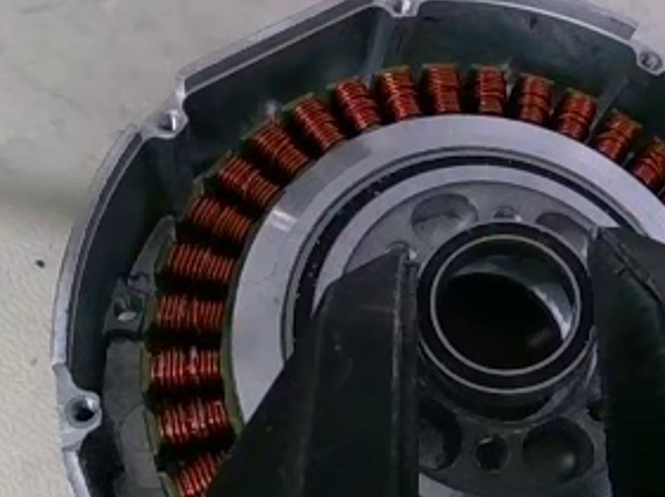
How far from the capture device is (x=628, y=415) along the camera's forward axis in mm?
79

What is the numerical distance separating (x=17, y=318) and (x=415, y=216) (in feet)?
0.167

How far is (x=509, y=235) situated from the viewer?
104 millimetres

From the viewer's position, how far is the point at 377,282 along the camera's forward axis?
0.086 m

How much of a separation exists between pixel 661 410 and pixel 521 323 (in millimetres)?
38

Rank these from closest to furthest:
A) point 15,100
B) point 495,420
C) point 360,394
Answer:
point 360,394 → point 495,420 → point 15,100

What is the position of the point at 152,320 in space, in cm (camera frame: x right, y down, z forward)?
(-1.9, 0.8, 10.3)

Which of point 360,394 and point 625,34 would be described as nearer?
point 360,394

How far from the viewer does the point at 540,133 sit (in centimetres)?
11.1

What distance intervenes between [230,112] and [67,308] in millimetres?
30

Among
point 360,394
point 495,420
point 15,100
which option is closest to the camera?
point 360,394

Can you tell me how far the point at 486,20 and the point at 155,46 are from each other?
48mm

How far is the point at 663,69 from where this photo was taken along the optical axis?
0.376 feet

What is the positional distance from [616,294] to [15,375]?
72mm

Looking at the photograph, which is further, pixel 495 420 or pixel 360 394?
pixel 495 420

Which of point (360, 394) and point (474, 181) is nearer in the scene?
point (360, 394)

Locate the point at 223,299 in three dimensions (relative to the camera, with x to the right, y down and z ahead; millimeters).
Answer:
(-12, 6, 105)

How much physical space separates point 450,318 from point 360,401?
38mm

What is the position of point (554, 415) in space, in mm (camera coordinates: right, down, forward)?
(24, 18, 98)

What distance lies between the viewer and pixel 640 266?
82mm

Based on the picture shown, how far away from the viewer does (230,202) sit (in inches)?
4.26

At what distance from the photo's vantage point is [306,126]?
0.360ft

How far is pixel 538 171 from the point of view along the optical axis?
0.110m
